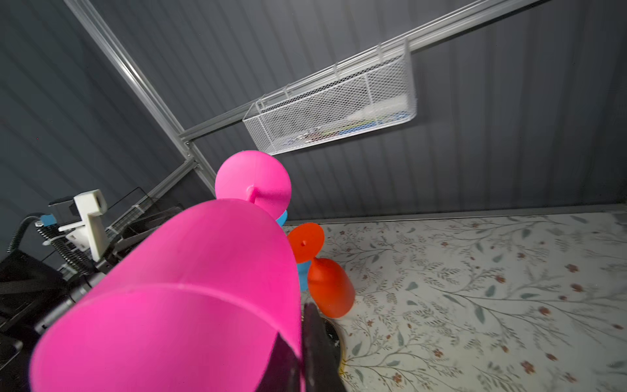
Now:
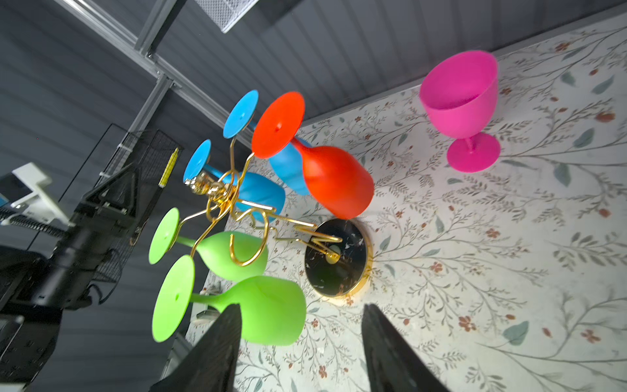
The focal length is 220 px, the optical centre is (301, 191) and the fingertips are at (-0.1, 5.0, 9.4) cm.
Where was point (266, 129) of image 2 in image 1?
[295, 242]
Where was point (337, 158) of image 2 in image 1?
[334, 271]
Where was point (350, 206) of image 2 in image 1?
[336, 309]
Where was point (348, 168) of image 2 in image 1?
[341, 279]
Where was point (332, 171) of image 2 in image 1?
[330, 280]
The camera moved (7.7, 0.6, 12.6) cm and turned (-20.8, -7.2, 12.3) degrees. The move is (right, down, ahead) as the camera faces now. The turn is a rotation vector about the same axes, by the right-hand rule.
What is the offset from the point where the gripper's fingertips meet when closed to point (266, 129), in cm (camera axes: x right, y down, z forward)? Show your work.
Match in image 1: (295, 242)
Lens distortion: small
Without the rotation = (295, 242) rotated by (20.8, 7.2, -12.3) degrees = (325, 159)
Shift in x = 325 - 266 = 59 px
Pixels from centre = 325 - 301 = 24 px
Depth = (focal length * move right - pixels from centre * move ahead) / shift = (220 * 7.7 - 24 * 12.6) / 59 = (1694 - 302.4) / 59 = 1391.6 / 59 = 23.6 cm
Right of the camera ≈ -3.8 cm
Down from the camera ≈ -6.2 cm
From the fingertips = (right, down, depth) - fingertips = (-3.8, -6.2, 23.6) - (-0.1, 5.0, 9.4) = (-3.7, -11.2, 14.2) cm
Would closing now pinch that exact spot? no
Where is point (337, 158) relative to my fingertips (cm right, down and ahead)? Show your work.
Match in image 1: (334, 271)
Lens distortion: small
Without the rotation = (334, 271) rotated by (20.8, 7.2, -12.3) degrees = (368, 178)
Shift in x = 368 - 337 = 31 px
Pixels from centre = 368 - 301 = 67 px
Depth = (focal length * move right - pixels from centre * move ahead) / shift = (220 * 7.7 - 67 * 12.6) / 31 = (1694 - 844.2) / 31 = 849.8 / 31 = 27.4 cm
Right of the camera ≈ 4.4 cm
Down from the camera ≈ -3.7 cm
From the fingertips = (right, down, depth) - fingertips = (4.4, -3.7, 27.4) - (-0.1, 5.0, 9.4) = (4.5, -8.7, 18.0) cm
Would closing now pinch that exact spot? no
